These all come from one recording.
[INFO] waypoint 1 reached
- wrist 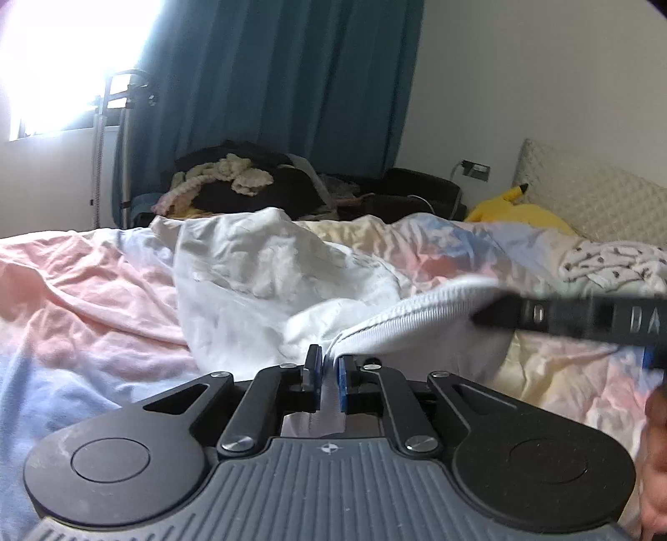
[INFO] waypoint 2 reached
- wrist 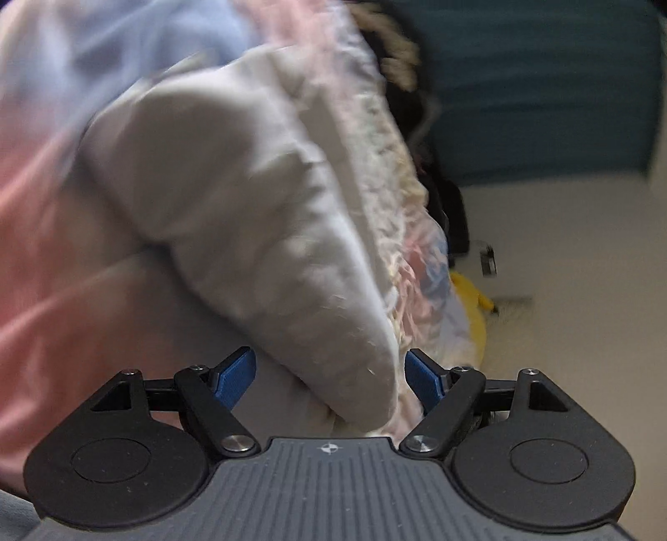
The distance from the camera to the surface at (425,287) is 0.761 m.
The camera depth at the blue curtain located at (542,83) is 1.169 m.
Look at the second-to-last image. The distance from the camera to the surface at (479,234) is 0.865 m.
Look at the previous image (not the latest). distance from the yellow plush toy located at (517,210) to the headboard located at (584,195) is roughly 0.427 m
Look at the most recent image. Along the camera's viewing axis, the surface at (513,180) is 1.866 m out.
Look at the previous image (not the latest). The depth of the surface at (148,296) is 0.326 m.
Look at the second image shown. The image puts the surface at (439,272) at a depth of 0.792 m.
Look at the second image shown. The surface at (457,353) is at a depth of 0.907 m.
